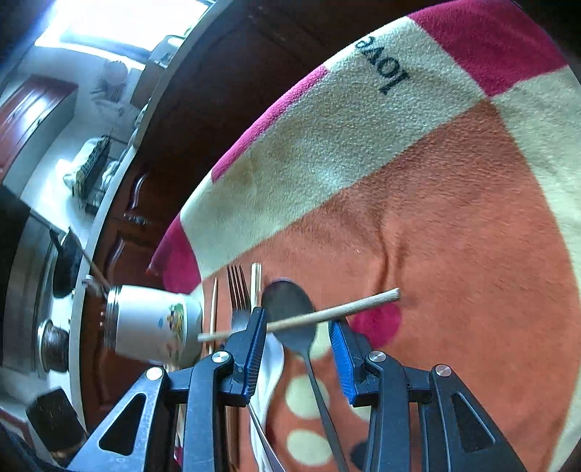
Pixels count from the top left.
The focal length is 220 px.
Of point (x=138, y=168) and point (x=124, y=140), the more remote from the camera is point (x=124, y=140).
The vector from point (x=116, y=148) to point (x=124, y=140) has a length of 95 mm.
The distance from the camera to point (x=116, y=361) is 557 mm.
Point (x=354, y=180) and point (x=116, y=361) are 906 mm apart.
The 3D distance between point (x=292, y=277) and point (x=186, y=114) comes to 920 mm.
